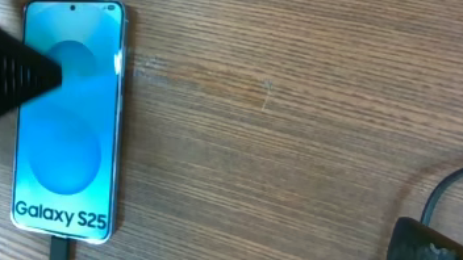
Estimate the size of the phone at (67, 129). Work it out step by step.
Real size ≈ 14.1 cm
Edge pixels: (62, 235), (75, 2)
Size in the image = sqrt((75 - 62)^2 + (235 - 2)^2) = 233 px
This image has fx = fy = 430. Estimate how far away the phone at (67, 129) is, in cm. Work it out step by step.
Distance from the camera = focal length * real size / size in the image = 430 * 14.1 / 233 = 26.0 cm
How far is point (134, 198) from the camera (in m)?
0.256
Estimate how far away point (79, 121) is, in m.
0.256
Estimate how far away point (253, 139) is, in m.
0.241
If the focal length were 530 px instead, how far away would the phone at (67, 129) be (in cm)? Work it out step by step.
Distance from the camera = focal length * real size / size in the image = 530 * 14.1 / 233 = 32.1 cm
